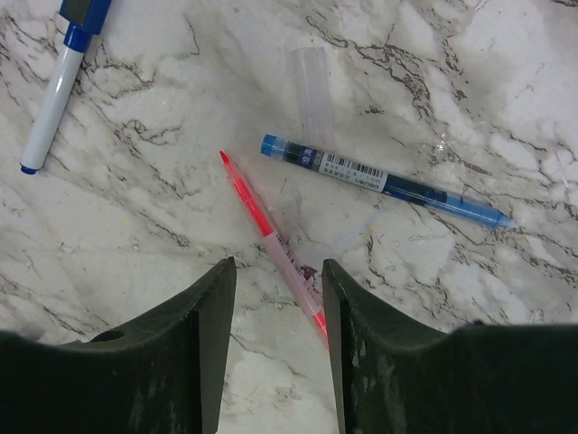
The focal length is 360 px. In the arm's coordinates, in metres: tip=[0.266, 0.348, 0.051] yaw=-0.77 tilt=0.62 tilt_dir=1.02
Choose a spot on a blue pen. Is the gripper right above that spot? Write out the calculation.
Blue pen: at (354, 172)
Going straight down, the gripper lands at: (289, 243)
Offset right in the image ≈ 0.031 m
Offset up in the image ≈ 0.037 m
Image right, in the arm's axes = (cos(yaw), sin(yaw)) = (cos(-0.77), sin(-0.77)) = (0.718, -0.696)
Image up, in the arm's axes = (-sin(yaw), cos(yaw)) = (0.696, 0.718)
Move = offset right · image right + offset up · image up = 0.031 · (0.718, -0.696) + 0.037 · (0.696, 0.718) = (0.048, 0.005) m
Target = tip + move = (0.266, 0.348) + (0.048, 0.005) = (0.314, 0.353) m
Length of the move = √(0.048² + 0.005²) = 0.048 m
Lined up (within 0.02 m)? 0.048 ≥ 0.02, so no
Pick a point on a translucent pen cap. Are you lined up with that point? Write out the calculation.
Translucent pen cap: at (310, 61)
Going straight down, the gripper lands at: (289, 243)
Offset right in the image ≈ 0.010 m
Offset up in the image ≈ 0.084 m
Image right, in the arm's axes = (cos(yaw), sin(yaw)) = (cos(-0.77), sin(-0.77)) = (0.718, -0.696)
Image up, in the arm's axes = (-sin(yaw), cos(yaw)) = (0.696, 0.718)
Move = offset right · image right + offset up · image up = 0.010 · (0.718, -0.696) + 0.084 · (0.696, 0.718) = (0.066, 0.053) m
Target = tip + move = (0.266, 0.348) + (0.066, 0.053) = (0.332, 0.401) m
Length of the move = √(0.066² + 0.053²) = 0.085 m
Lined up (within 0.02 m)? 0.085 ≥ 0.02, so no
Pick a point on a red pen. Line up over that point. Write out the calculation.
Red pen: at (308, 300)
Going straight down, the gripper lands at: (289, 243)
Offset right in the image ≈ 0.009 m
Offset up in the image ≈ -0.028 m
Image right, in the arm's axes = (cos(yaw), sin(yaw)) = (cos(-0.77), sin(-0.77)) = (0.718, -0.696)
Image up, in the arm's axes = (-sin(yaw), cos(yaw)) = (0.696, 0.718)
Move = offset right · image right + offset up · image up = 0.009 · (0.718, -0.696) + (-0.028) · (0.696, 0.718) = (-0.013, -0.026) m
Target = tip + move = (0.266, 0.348) + (-0.013, -0.026) = (0.253, 0.322) m
Length of the move = √((-0.013)² + (-0.026)²) = 0.029 m
Lined up to begin with (within 0.02 m)? 0.029 ≥ 0.02, so no
